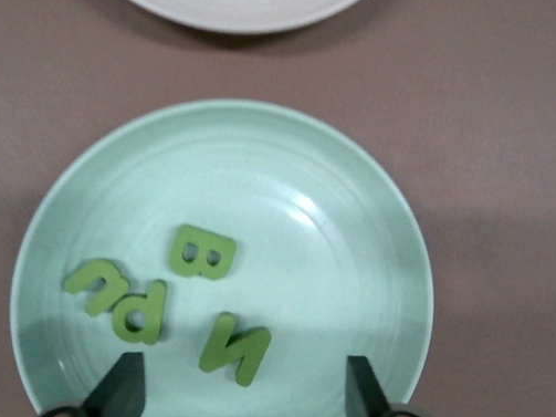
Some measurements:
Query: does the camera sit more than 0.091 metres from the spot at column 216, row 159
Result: Yes.
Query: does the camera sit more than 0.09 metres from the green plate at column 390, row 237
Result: Yes.
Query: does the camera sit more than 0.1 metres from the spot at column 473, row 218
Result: Yes.
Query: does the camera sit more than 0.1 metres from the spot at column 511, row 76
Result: Yes.
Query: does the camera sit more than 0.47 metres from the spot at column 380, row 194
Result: No.
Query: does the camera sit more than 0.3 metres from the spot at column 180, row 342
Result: No.
